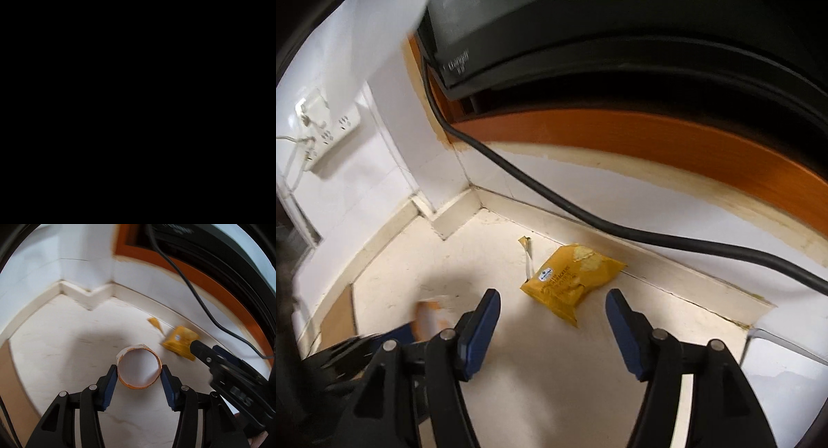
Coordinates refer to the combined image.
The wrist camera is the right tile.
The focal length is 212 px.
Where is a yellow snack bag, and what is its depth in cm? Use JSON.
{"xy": [573, 279], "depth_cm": 18.2}
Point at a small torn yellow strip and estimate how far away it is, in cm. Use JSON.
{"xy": [526, 246], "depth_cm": 24.6}
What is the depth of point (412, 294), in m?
0.233
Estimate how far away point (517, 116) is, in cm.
14.1
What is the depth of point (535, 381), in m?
0.141
